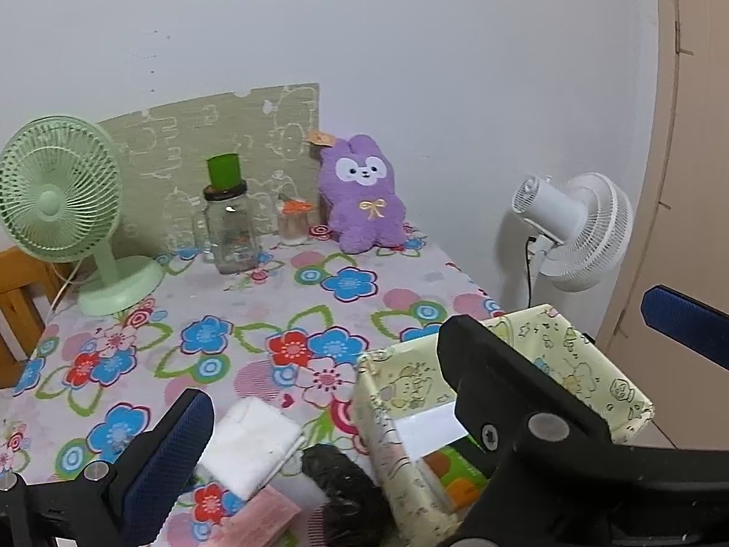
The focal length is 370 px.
gripper opening for the purple plush at <356, 181>:
120 millimetres.
nearer to lens (the green fan at <57, 192> / the purple plush at <356, 181>):
The green fan.
depth at the green lid at <225, 167>:
514 millimetres.
